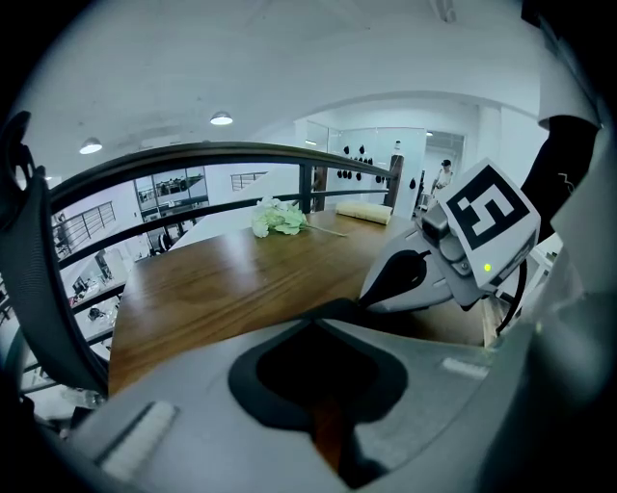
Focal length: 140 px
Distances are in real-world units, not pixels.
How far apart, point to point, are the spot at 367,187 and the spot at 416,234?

Approximately 14.0ft.

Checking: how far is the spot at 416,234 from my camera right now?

Looks like 0.5ft.

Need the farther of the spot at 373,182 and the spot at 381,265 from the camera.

the spot at 373,182

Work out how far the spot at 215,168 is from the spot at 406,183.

Around 19.6ft.

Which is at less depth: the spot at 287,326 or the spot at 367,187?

The spot at 287,326, it seems.

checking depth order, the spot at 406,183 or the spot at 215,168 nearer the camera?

Going with the spot at 406,183.

